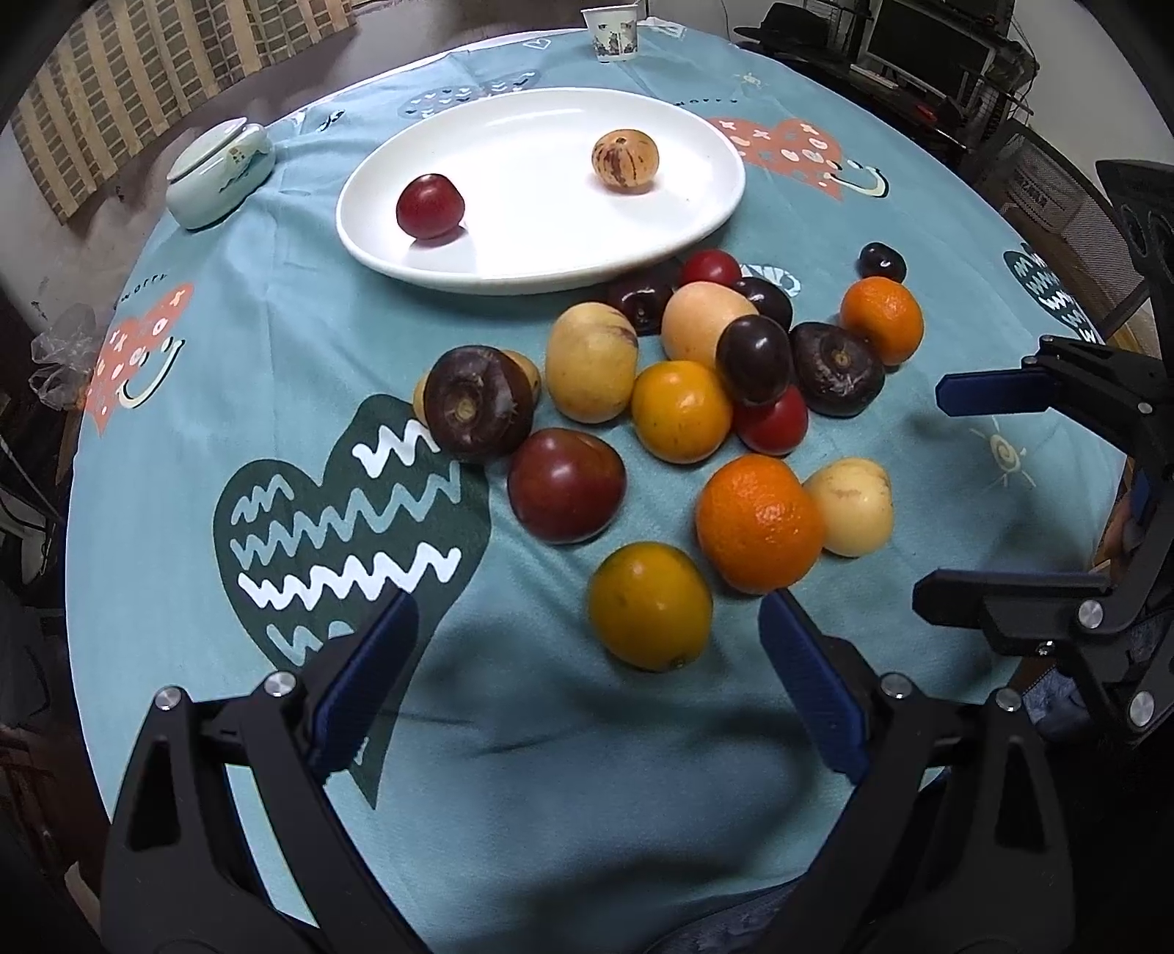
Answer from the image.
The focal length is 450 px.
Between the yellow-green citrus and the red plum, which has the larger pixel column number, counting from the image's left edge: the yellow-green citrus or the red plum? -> the yellow-green citrus
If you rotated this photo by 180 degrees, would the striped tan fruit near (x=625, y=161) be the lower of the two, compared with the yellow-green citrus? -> yes
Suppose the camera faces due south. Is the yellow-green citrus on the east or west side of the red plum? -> west
